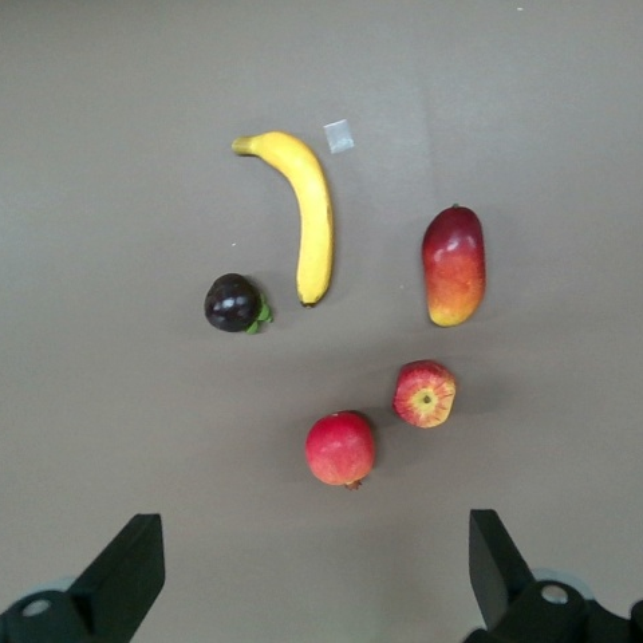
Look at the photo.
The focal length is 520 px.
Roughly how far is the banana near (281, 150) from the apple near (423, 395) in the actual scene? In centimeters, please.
28.8 cm
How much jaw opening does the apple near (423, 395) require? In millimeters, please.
59 mm
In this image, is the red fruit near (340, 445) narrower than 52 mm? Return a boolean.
false
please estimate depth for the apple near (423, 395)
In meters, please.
0.531 m
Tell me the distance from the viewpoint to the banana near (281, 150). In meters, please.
0.524 m
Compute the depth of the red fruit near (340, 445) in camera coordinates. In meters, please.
0.549 m
